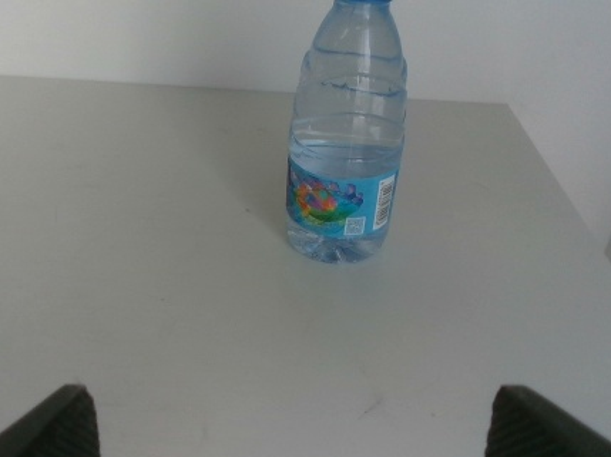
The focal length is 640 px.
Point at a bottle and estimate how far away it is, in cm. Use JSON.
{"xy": [352, 93], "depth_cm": 33.4}
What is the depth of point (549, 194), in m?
0.474
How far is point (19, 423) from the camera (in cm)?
9.8
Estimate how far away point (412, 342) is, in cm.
33.9
